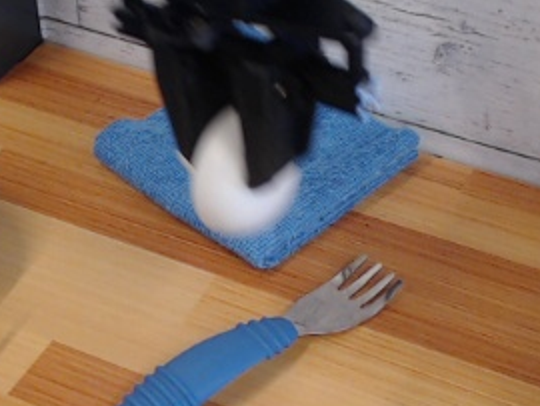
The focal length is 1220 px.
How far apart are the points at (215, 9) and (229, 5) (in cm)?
0.5
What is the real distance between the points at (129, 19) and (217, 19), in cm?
5.2
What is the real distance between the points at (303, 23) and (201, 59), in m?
0.051
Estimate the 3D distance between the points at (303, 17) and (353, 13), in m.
0.015
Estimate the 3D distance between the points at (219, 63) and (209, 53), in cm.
0.5
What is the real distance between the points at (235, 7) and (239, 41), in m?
0.025
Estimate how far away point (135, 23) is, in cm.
41.0
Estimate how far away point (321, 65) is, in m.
0.376
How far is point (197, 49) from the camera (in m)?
0.398
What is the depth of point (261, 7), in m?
0.369
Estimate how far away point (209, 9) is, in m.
0.370
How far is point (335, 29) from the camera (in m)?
0.356
